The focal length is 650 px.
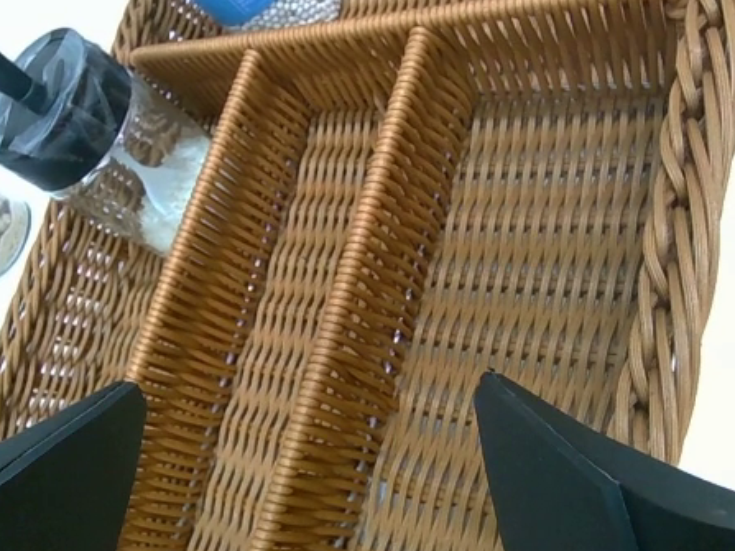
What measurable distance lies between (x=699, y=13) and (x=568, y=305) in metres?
0.10

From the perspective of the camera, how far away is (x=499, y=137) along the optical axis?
26.4 centimetres

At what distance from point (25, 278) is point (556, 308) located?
248 millimetres

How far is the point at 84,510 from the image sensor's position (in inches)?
4.23

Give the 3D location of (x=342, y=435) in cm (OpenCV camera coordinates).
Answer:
(-0.9, 5.5, 22.0)

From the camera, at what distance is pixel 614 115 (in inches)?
9.63

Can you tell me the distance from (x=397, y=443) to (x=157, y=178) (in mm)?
147

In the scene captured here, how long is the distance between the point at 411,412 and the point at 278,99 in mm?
154

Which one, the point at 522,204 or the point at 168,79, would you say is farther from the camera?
the point at 168,79

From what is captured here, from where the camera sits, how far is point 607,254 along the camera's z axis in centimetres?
22.6

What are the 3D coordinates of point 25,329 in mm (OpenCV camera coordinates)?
(-166, 26, 302)

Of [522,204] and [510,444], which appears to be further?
[522,204]

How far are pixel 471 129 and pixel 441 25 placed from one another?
1.95 inches

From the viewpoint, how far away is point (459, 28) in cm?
23.2

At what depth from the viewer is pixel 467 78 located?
0.845 ft

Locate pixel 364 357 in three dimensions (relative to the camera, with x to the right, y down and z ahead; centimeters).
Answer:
(-0.1, 2.9, 22.6)

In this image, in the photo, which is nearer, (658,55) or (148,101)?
(658,55)

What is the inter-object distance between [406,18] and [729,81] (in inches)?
4.37

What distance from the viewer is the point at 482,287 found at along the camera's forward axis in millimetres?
245

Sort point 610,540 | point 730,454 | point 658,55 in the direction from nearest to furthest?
point 610,540
point 730,454
point 658,55

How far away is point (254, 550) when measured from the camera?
7.47 inches

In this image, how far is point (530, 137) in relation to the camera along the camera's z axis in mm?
257

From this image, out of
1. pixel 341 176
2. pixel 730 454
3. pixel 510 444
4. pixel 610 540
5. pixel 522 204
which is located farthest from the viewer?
pixel 341 176
